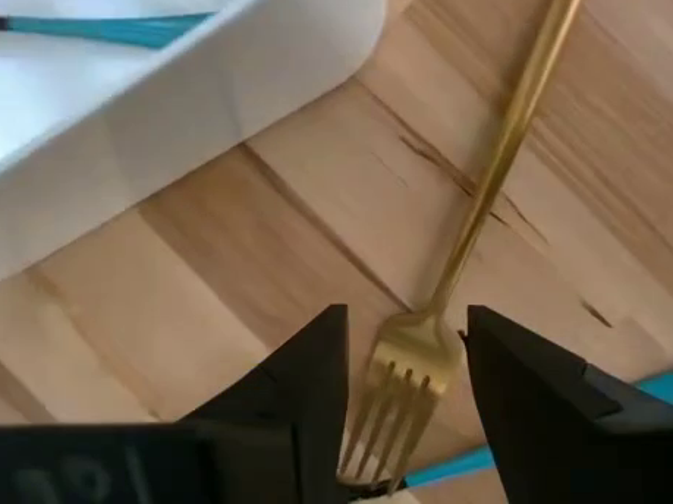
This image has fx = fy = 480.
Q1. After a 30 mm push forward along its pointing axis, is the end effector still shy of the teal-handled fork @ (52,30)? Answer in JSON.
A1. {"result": true}

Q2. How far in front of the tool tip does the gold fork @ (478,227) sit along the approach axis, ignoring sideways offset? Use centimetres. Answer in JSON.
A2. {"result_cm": 2.8}

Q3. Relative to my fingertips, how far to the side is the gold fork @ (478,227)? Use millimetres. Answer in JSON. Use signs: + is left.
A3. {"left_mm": -20}

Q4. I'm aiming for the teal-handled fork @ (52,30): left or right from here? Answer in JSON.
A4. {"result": "left"}

